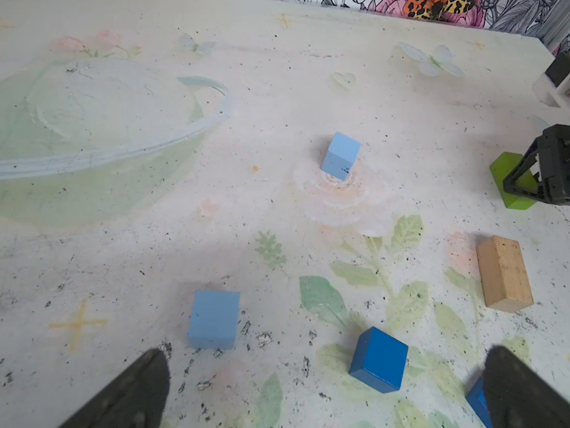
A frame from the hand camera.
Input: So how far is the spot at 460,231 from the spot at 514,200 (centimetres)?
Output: Straight line: 8.9 cm.
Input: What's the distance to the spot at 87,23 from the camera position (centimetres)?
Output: 39.8 cm from the camera.
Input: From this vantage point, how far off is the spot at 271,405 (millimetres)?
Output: The spot at 271,405 sits about 242 mm away.
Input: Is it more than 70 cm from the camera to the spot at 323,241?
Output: no
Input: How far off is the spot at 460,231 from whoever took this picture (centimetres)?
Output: 33.6 cm or so.
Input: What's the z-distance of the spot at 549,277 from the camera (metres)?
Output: Approximately 0.326 m.
